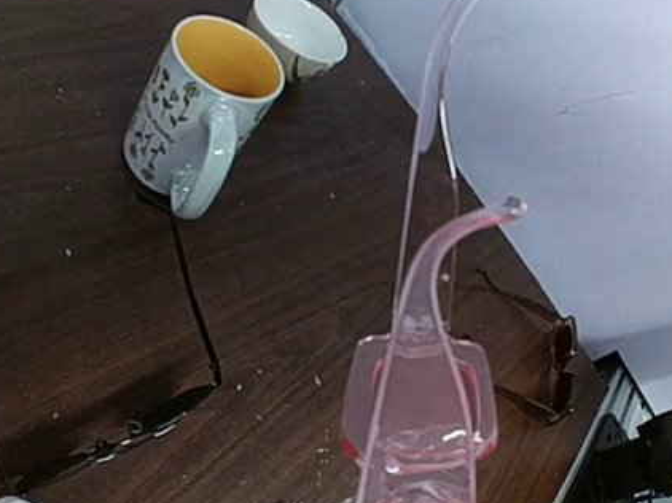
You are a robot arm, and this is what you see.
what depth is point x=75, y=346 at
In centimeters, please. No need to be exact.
That's 31 centimeters.

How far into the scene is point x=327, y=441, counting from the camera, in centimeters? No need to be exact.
38 centimeters, roughly.

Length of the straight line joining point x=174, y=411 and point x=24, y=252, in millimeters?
Close to 146 millimeters.

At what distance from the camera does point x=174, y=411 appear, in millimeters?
About 311 millimeters from the camera.

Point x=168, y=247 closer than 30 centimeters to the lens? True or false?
False.

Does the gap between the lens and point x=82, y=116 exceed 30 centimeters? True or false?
True.

